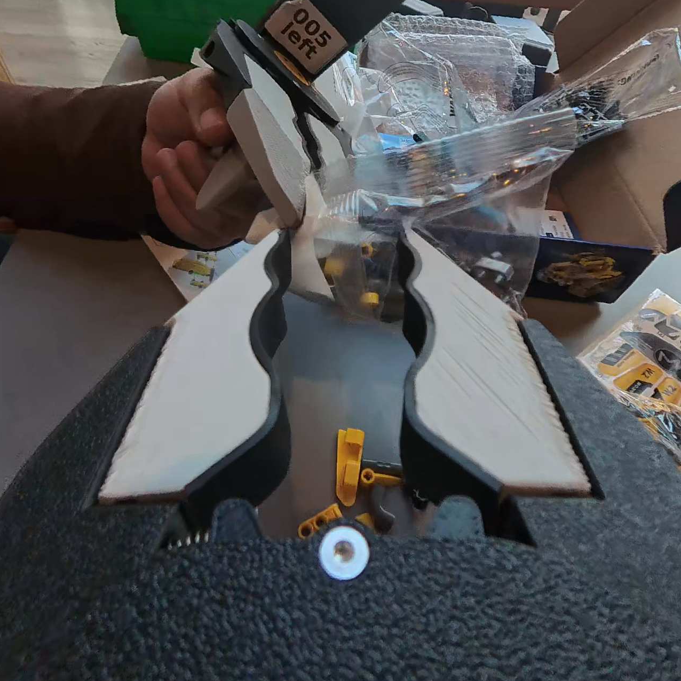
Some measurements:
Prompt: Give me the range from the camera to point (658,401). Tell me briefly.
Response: The distance from the camera to point (658,401) is 11 in.

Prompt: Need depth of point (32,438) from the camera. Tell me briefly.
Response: In this image, the depth of point (32,438) is roughly 10 in.

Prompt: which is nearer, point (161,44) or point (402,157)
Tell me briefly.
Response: Weighing point (161,44) against point (402,157) for camera distance, the nearer is point (402,157).

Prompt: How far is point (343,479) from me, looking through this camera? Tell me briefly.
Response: The distance between the lens and point (343,479) is 9 in.

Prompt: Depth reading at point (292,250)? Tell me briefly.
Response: The camera sees point (292,250) at a depth of 6 in.

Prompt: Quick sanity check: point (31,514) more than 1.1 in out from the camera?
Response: yes

